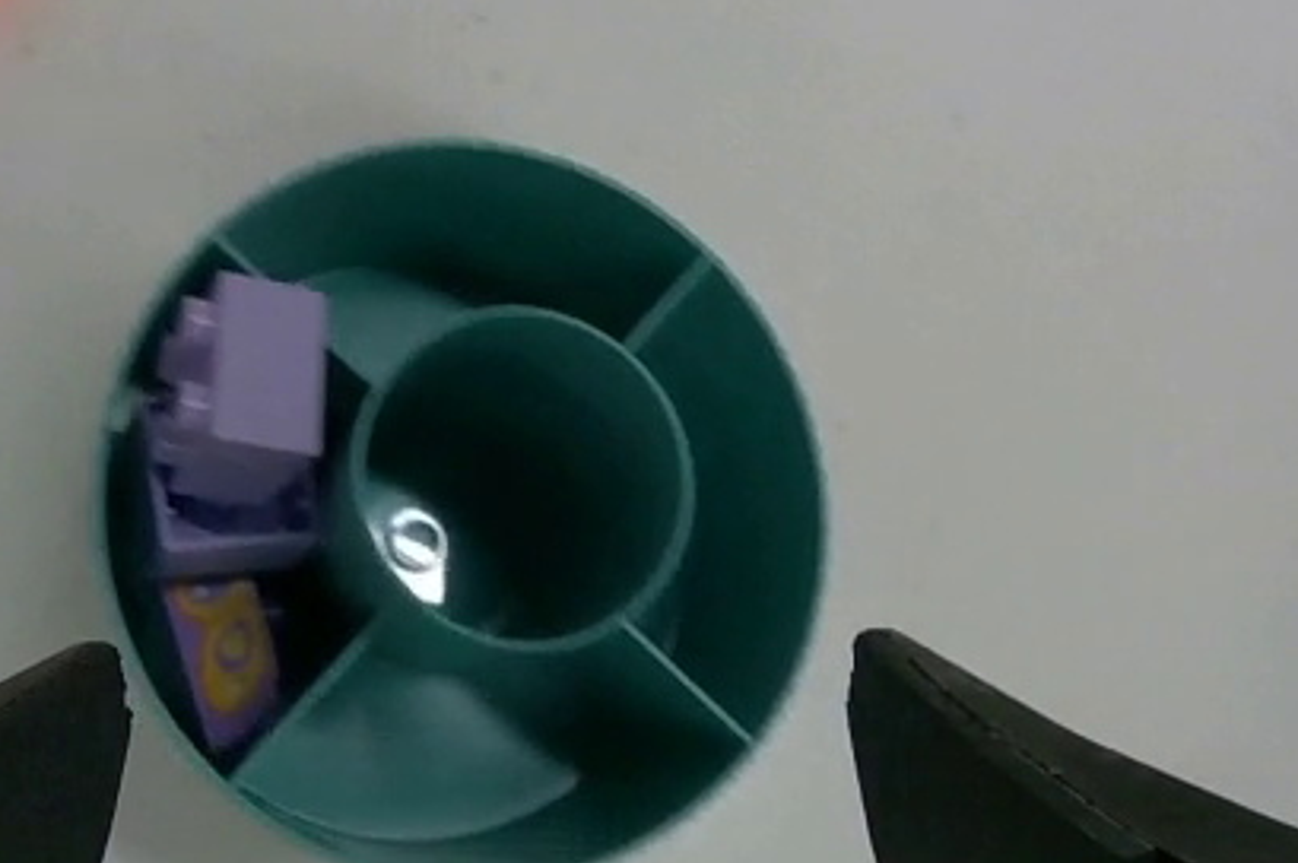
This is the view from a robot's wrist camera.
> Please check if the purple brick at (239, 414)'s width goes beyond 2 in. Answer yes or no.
No
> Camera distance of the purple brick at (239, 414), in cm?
Looks like 21.5 cm.
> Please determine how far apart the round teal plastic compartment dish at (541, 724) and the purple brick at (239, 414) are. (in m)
Roughly 0.128 m in a straight line.
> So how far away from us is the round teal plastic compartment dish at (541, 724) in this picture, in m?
Roughly 0.308 m from the viewpoint.
